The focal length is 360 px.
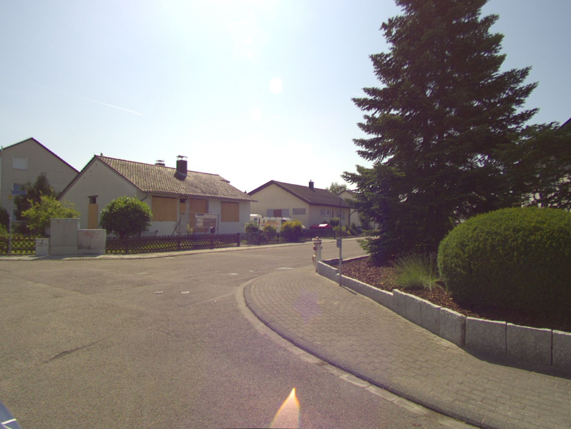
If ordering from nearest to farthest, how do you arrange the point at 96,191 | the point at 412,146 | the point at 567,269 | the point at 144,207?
the point at 567,269
the point at 412,146
the point at 144,207
the point at 96,191

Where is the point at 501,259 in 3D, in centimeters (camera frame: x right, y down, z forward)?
(298, 60, 514)

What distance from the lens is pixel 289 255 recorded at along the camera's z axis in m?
16.7

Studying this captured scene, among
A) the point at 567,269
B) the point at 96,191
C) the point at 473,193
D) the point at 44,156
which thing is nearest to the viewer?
the point at 567,269

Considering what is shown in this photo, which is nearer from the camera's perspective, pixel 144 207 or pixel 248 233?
pixel 144 207

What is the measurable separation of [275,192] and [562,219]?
39191mm

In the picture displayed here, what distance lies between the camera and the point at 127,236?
18.6 m

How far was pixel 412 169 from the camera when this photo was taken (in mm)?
11061

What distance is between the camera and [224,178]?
34.9 metres

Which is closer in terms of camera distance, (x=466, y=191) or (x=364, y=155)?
(x=466, y=191)

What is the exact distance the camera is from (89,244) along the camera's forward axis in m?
15.5

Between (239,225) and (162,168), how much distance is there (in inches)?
313

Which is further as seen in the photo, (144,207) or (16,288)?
(144,207)

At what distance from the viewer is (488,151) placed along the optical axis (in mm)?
10810

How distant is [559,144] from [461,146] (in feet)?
7.57

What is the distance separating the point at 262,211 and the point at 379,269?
36.1 meters

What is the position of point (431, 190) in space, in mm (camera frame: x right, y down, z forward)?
(4105, -667, 10340)

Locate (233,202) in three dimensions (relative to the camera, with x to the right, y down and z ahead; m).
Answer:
(-4.47, -0.99, 29.94)

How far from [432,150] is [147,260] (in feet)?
36.4

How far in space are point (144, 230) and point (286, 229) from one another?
1268cm

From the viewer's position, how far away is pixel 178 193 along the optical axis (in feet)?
78.3

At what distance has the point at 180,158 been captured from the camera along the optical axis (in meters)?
30.1

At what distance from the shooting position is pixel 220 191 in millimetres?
29512
